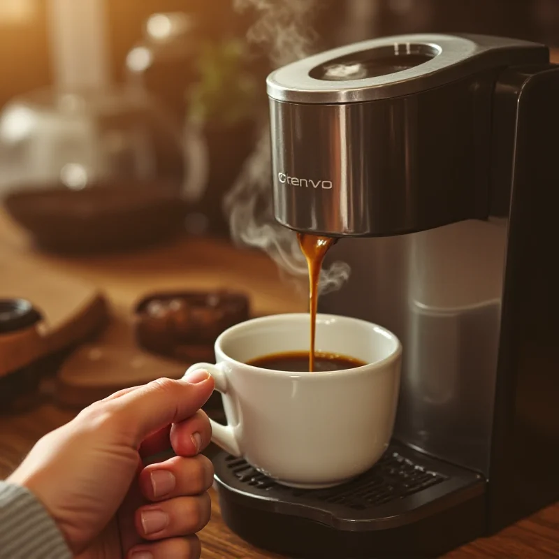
Q1. How far from the camera would you say the drip tray is?
A1. 70.9 cm

Q2. Need depth of the coffee stream from the camera.
A2. 72.1 cm

Q3. What depth would a depth sensor at the camera report for the white ceramic mug?
A3. 68.3 cm

Q4. what's the real distance the drip tray at (359, 497) to pixel (324, 433)
A4. 4.3 cm

Q5. How long would a straight line from pixel (510, 223) to the white ceramic mug at (306, 402) be?
A5. 12.9 cm

Q6. How far away from the viewer does the coffee maker lid at (395, 66) sit?
A6. 71.0 cm

Q7. Check whether the distance from the camera to pixel (369, 49) exceeds 40 cm.
A7. yes

Q8. How far is pixel (510, 223) from me, looking through this camera?
A8. 69.0 cm

